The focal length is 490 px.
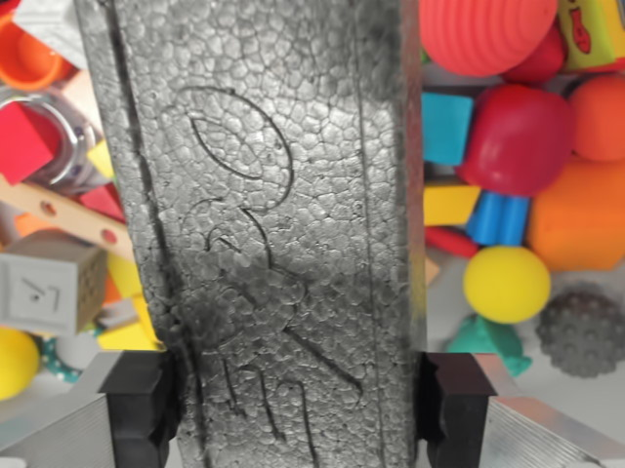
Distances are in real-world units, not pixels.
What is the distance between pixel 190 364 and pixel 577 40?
12.46 inches

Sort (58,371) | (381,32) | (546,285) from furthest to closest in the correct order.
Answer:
(58,371)
(546,285)
(381,32)

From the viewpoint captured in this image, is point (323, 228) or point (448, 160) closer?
point (323, 228)

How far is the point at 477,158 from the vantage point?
1.084 ft

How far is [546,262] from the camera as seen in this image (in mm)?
386

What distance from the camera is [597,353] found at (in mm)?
376

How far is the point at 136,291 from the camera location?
39.3 centimetres

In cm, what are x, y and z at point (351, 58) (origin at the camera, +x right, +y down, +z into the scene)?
(0.7, -3.7, 10.4)

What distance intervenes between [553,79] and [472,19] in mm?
127

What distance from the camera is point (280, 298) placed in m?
0.130

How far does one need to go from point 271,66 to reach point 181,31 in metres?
0.021

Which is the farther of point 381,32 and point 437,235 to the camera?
point 437,235

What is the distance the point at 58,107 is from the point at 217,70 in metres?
0.308

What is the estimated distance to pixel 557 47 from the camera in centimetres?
32.4

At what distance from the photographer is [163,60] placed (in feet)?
0.366

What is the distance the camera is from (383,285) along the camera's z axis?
123mm

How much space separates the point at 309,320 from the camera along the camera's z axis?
0.428ft

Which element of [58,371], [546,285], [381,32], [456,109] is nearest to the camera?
[381,32]

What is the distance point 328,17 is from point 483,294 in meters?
0.311

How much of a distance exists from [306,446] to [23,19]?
11.97 inches

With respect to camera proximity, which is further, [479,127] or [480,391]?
[479,127]

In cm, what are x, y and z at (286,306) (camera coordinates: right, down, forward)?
(-0.9, 1.9, 13.0)

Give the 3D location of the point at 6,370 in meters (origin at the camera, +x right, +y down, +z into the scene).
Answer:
(-0.245, 0.105, 0.388)
